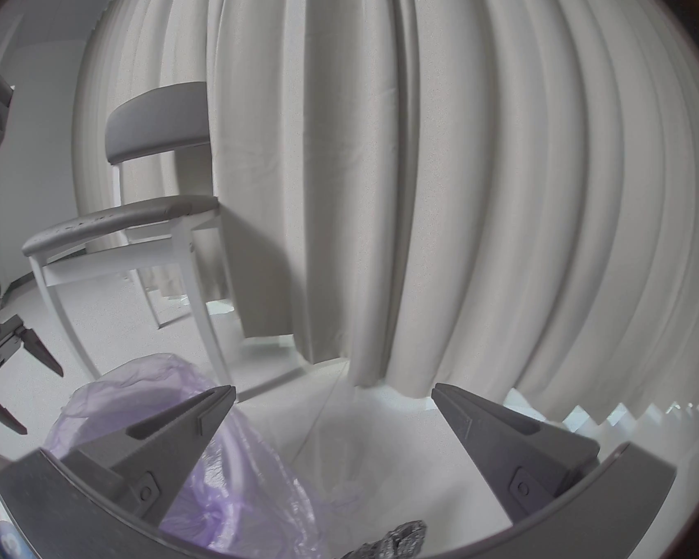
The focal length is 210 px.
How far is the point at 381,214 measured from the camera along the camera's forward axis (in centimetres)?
29.4

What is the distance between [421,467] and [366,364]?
23.6 centimetres

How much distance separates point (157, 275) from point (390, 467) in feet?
3.565

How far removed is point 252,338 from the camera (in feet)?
2.077

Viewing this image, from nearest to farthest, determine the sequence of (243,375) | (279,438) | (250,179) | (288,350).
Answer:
(279,438) < (250,179) < (243,375) < (288,350)

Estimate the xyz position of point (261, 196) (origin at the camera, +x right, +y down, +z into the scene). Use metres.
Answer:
(-0.198, -0.190, 0.442)

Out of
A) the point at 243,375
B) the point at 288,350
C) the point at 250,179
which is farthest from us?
the point at 288,350

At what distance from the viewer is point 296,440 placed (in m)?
0.357

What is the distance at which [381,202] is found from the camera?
28.7 centimetres

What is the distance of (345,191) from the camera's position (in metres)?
0.361

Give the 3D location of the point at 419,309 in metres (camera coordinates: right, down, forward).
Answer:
(0.123, 0.052, 0.361)

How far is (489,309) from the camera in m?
0.341

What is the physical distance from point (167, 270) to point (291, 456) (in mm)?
880

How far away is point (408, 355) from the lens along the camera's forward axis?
40.5 centimetres

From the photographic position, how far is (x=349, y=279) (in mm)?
423

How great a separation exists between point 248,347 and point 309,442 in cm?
35.6

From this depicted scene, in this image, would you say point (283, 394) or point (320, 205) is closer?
point (320, 205)

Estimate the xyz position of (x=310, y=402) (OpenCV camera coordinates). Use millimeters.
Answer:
(-88, 288, 447)

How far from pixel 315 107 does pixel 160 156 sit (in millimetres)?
732

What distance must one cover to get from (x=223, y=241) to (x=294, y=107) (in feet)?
1.154

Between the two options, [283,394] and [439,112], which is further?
[283,394]

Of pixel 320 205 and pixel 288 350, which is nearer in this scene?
pixel 320 205

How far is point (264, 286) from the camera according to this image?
0.541 metres
